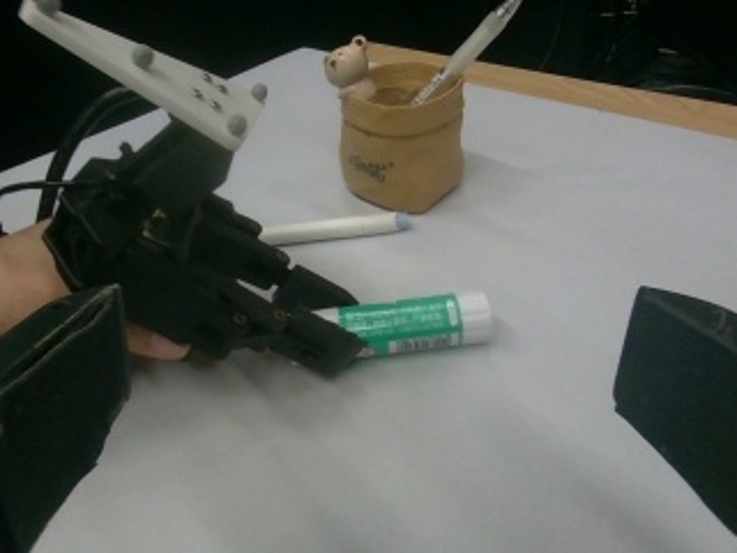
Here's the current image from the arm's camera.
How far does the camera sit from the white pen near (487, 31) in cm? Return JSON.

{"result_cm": 28.2}

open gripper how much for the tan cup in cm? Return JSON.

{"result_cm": 7.5}

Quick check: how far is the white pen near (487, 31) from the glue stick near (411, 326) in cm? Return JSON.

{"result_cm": 17.7}

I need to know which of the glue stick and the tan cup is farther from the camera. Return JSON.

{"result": "tan cup"}

